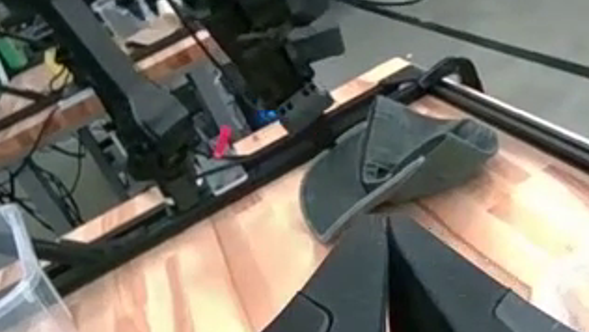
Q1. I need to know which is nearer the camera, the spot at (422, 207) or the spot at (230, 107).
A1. The spot at (422, 207) is in front.

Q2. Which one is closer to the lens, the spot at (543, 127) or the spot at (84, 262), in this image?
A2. That's the spot at (543, 127).

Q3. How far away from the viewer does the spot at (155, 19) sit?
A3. 83 in from the camera.

